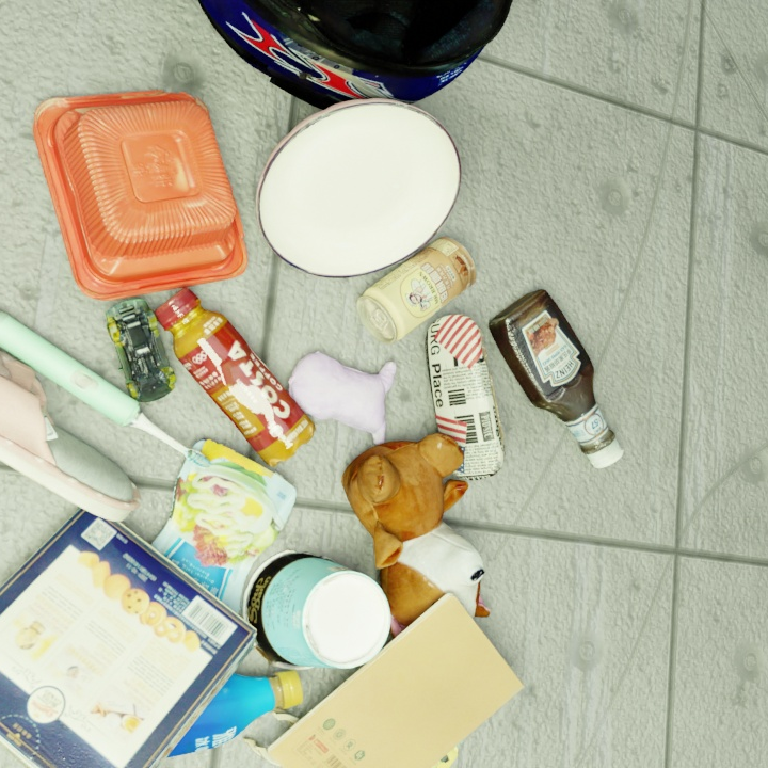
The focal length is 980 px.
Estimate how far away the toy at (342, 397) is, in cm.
92.5
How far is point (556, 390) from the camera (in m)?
1.000
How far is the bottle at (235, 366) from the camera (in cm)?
87.6
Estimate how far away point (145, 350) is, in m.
0.837
